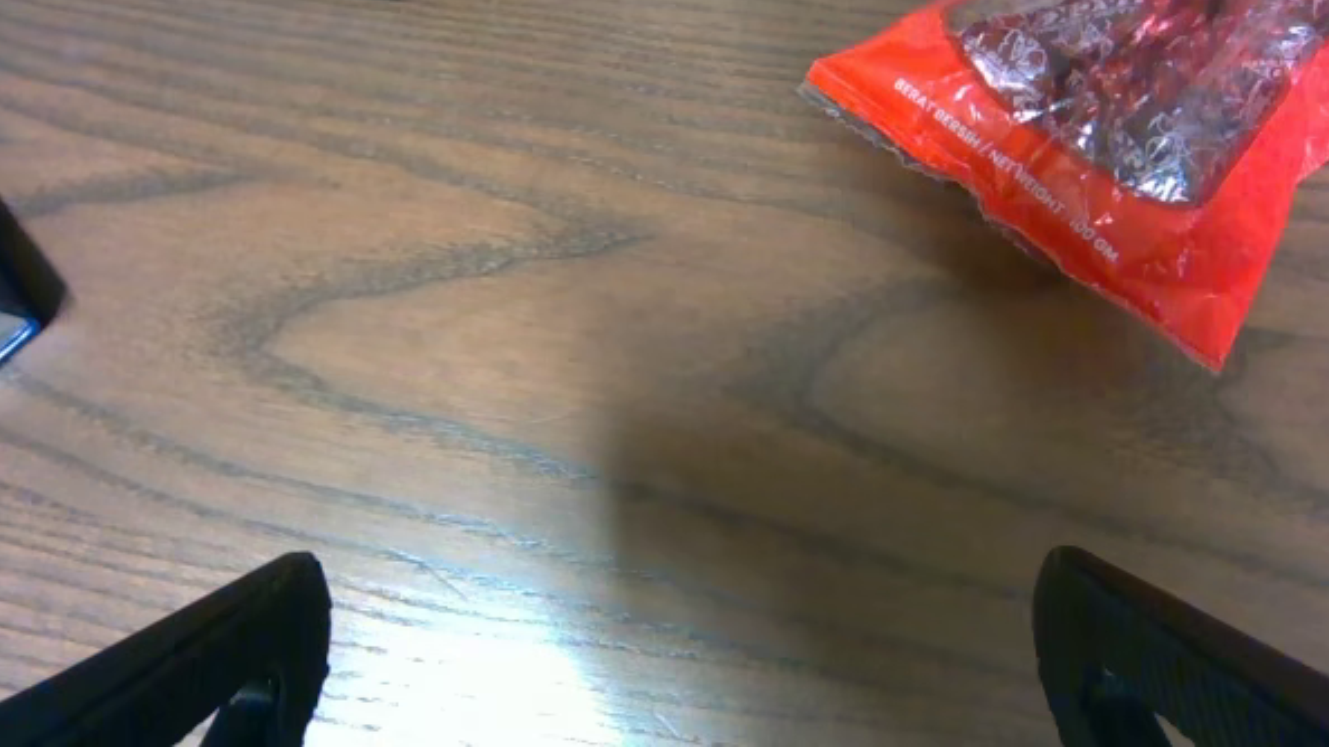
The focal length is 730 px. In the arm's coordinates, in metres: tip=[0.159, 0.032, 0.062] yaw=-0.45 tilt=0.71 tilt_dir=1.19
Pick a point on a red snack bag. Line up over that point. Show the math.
Red snack bag: pixel (1135, 79)
Going straight down, the gripper lands at: (689, 584)
Offset right in the picture ≈ 0.101 m
Offset up in the picture ≈ 0.109 m
Picture right, in the arm's axes = (cos(yaw), sin(yaw)) = (cos(-0.45), sin(-0.45)) = (0.900, -0.435)
Picture up, in the arm's axes = (-sin(yaw), cos(yaw)) = (0.435, 0.900)
Move = offset right × picture right + offset up × picture up = 0.101 × (0.900, -0.435) + 0.109 × (0.435, 0.900) = (0.138, 0.054) m
New position = tip + move = (0.159, 0.032) + (0.138, 0.054) = (0.297, 0.086) m
Length of the move = √(0.138² + 0.054²) = 0.148 m
Lined up before the move (within 0.02 m)? 0.148 ≥ 0.02, so no
